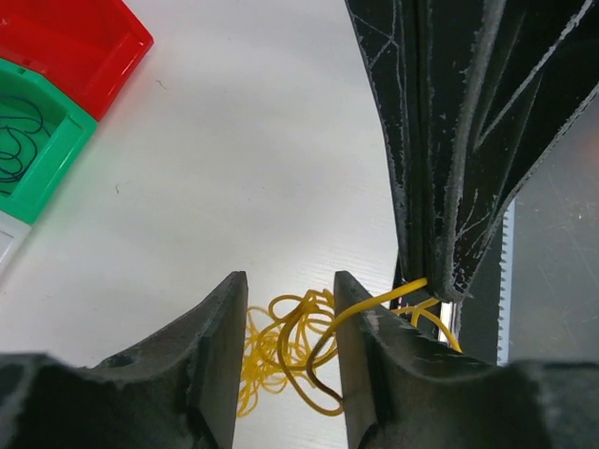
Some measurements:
Would the surface at (65, 109) be farther from the viewpoint than the surface at (205, 148)?
A: Yes
B: No

B

How far into the scene is the surface at (78, 20), counting from the camera?
A: 96 centimetres
B: 45 centimetres

B

How far back from the lens is the surface at (276, 60)?
A: 17 centimetres
B: 10 centimetres
C: 29 centimetres
D: 51 centimetres

D

Does the camera see the surface at (491, 136) at a greater distance than the surface at (277, 275)?
A: No
B: Yes

A

depth from camera for the surface at (385, 79)
A: 9 centimetres
B: 5 centimetres

A

Between the surface at (78, 20) and the surface at (205, 148), how far is it?
A: 75 centimetres
B: 20 centimetres
C: 39 centimetres

B

How much is the distance from the surface at (277, 275) to the surface at (491, 136)?
A: 70 centimetres
B: 35 centimetres

B

